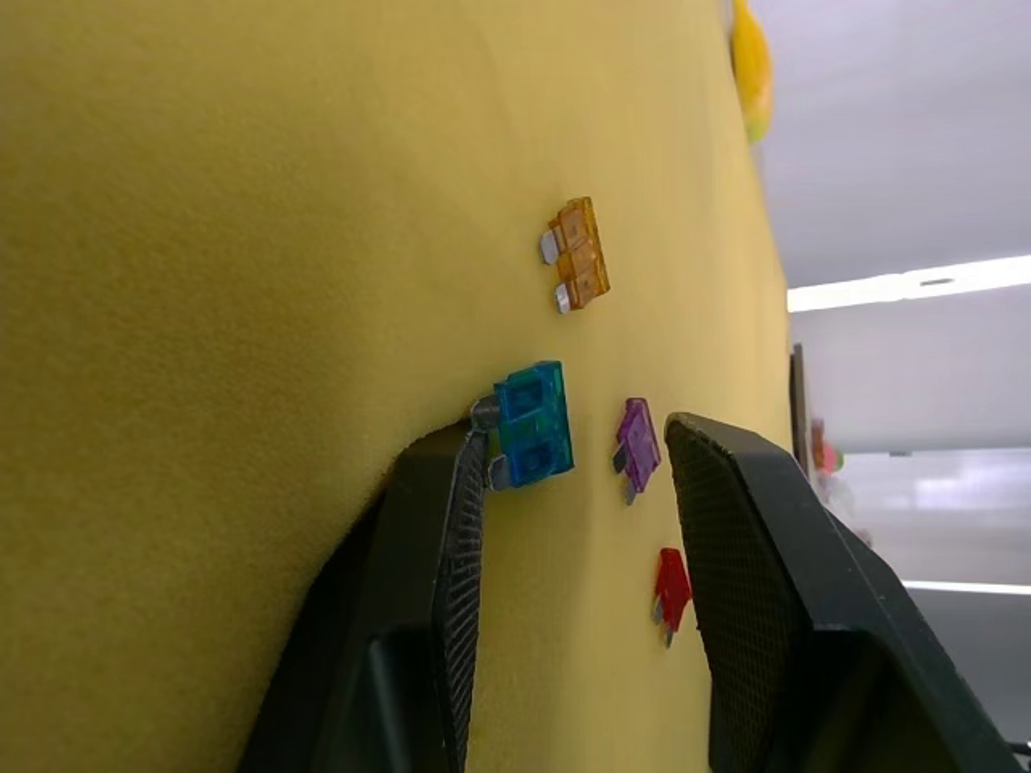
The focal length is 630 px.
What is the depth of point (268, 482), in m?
0.062
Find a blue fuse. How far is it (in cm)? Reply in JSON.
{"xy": [532, 422], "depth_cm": 9.9}
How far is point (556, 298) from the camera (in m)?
0.121
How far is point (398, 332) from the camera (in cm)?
8.0
